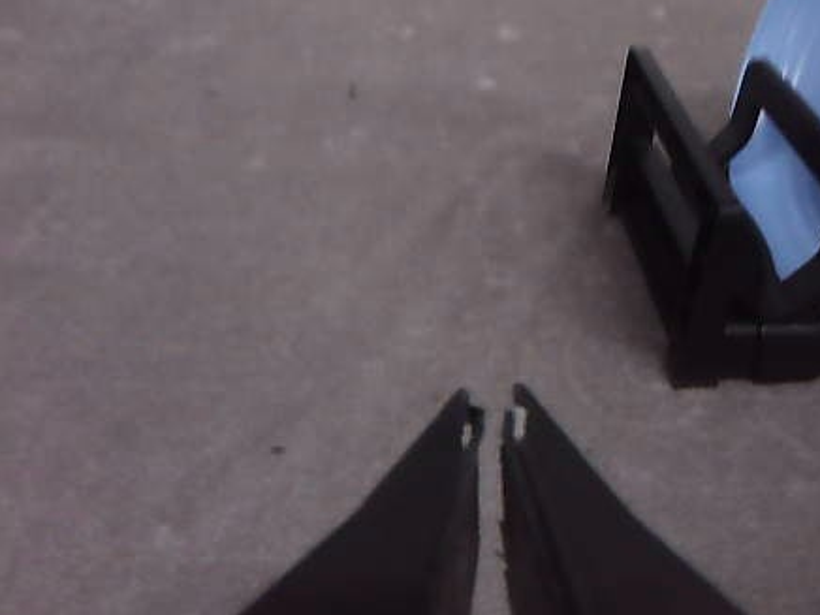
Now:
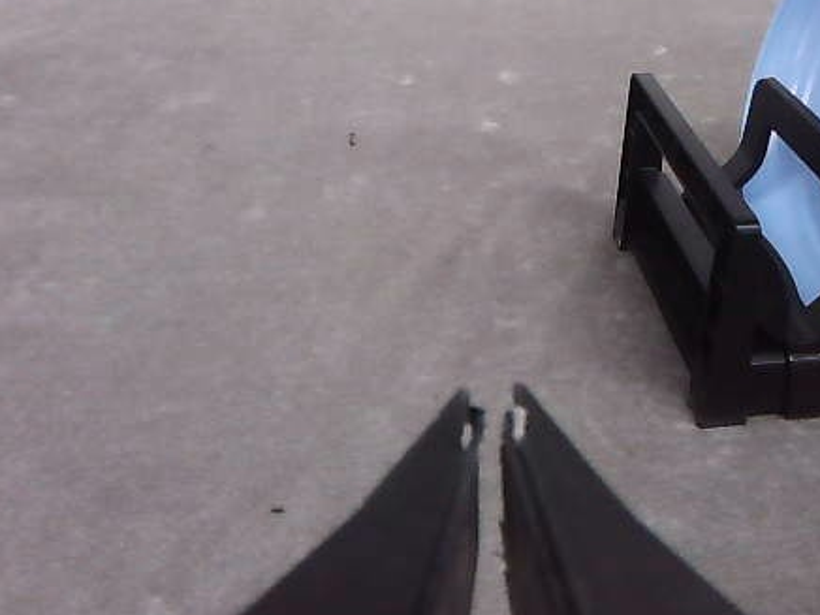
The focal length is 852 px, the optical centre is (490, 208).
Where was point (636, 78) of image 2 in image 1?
[633, 51]
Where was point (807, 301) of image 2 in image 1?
[782, 276]
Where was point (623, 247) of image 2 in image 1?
[611, 212]
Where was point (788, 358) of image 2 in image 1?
[761, 329]
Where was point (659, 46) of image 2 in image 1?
[658, 8]
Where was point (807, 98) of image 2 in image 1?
[796, 82]
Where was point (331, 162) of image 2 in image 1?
[332, 114]
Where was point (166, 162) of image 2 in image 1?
[169, 106]
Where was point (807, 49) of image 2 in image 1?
[799, 33]
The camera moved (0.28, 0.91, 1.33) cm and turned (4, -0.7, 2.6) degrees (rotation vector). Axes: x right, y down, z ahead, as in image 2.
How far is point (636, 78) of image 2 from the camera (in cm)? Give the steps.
Match in image 1: (633, 51)
Lens distortion: small
With the camera's turn undone = (633, 51) rotated by (-4, 0.7, -2.6) degrees = (636, 105)
Disparity in y = 105 - 78 = 27 px
Pixels from centre = 105 - 208 = -103 px
Depth = (focal length * move down - pixels from centre * move ahead) / disparity = (852 * 0.91 - (-103) * 1.33) / 27 = (775.32 - (-136.99)) / 27 = 912.31 / 27 = 33.8 cm
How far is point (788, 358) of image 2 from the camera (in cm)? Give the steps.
Match in image 1: (761, 329)
Lens distortion: small
With the camera's turn undone = (761, 329) rotated by (-4, 0.7, -2.6) degrees = (783, 378)
Disparity in y = 378 - 358 = 20 px
Pixels from centre = 378 - 208 = 170 px
Depth = (focal length * move down - pixels from centre * move ahead) / disparity = (852 * 0.91 - 170 * 1.33) / 20 = (775.32 - 226.1) / 20 = 549.22 / 20 = 27.5 cm
